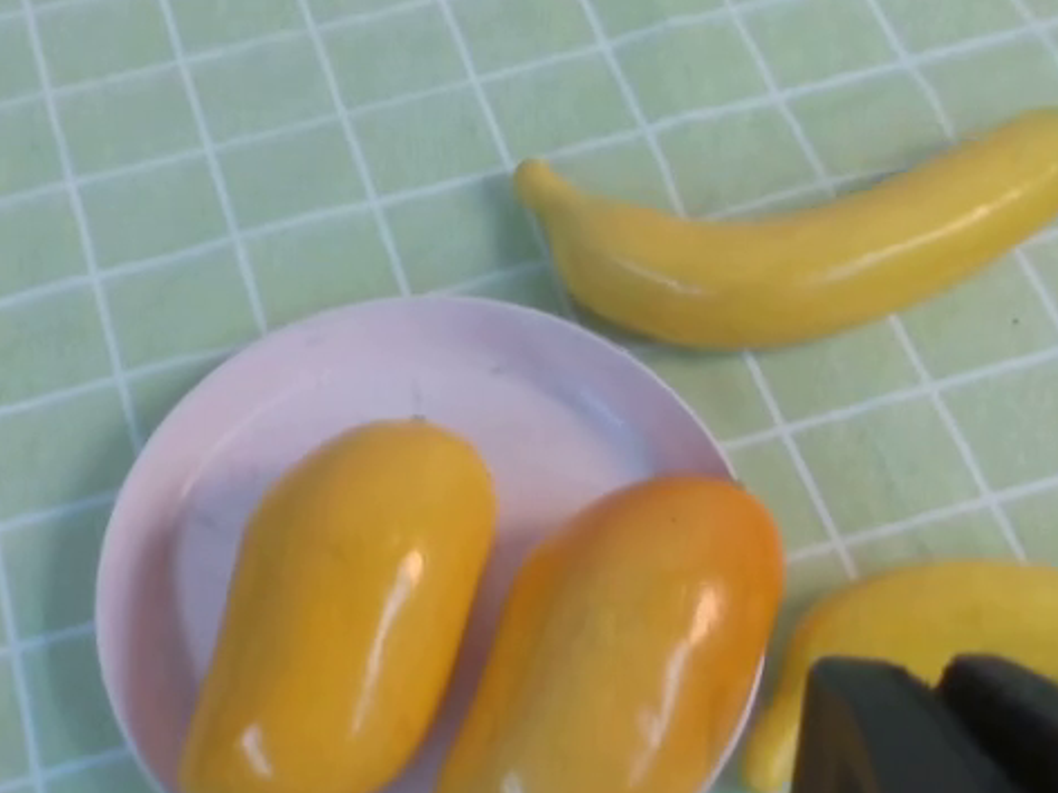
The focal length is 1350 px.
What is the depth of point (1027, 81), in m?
0.471
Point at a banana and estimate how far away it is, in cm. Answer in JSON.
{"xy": [805, 274], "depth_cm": 40.2}
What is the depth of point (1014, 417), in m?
0.417
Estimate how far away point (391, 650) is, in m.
0.341
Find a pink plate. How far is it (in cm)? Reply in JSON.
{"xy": [568, 420], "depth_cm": 42.2}
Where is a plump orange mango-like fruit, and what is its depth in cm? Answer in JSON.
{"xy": [642, 610], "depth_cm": 33.3}
